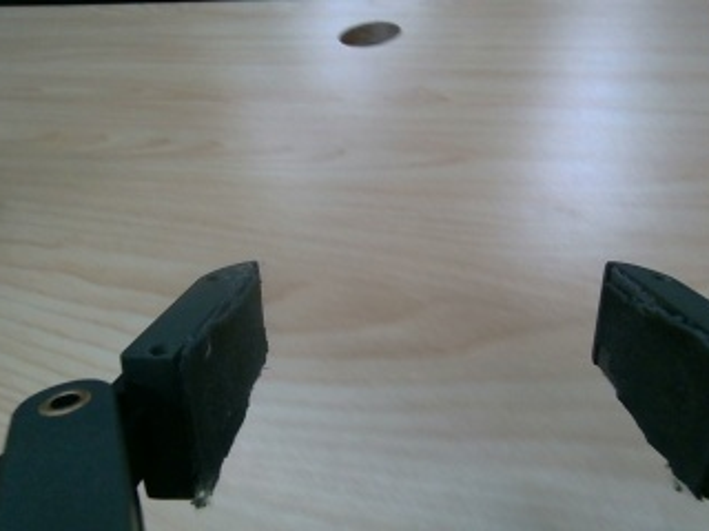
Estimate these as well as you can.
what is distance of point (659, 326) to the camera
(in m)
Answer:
0.073 meters
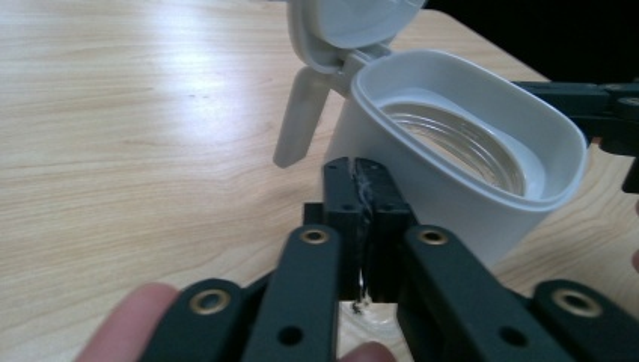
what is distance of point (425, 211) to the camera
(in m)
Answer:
0.098 meters
